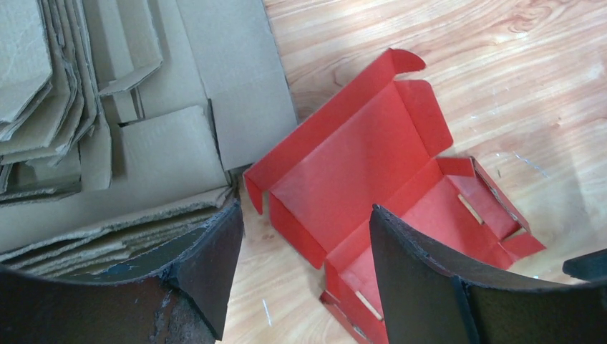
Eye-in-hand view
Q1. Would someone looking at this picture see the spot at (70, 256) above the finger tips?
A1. No.

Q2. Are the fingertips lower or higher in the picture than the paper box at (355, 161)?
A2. Lower.

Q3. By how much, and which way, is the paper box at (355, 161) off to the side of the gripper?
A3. Right: 36 mm.

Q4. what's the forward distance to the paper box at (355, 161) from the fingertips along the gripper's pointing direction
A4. About 76 mm.

